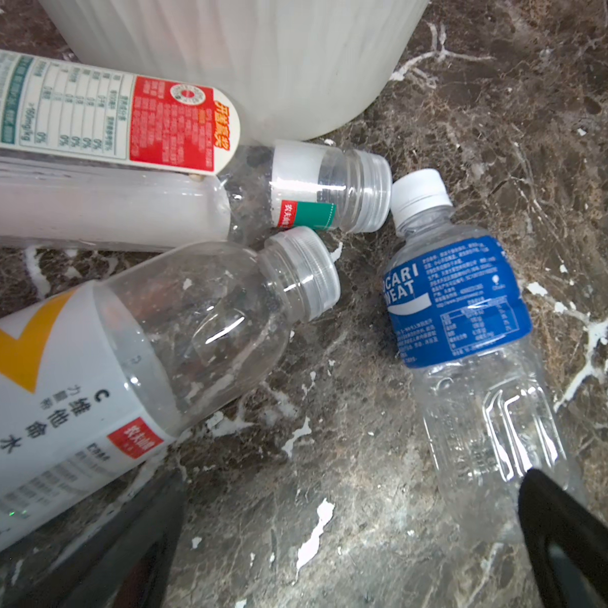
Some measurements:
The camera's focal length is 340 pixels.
What is the current distance between the fingertips and the green-and-white-labelled bottle at x=319, y=184? In inches, please.
Answer:
5 inches
Up or down relative to the camera picture to get the arm pointing at the yellow-marked bottle at x=30, y=389?
Answer:
up
In the camera's picture, would you move the gripper up or down to point at the red-and-white-labelled bottle at x=56, y=115?
Answer:
up
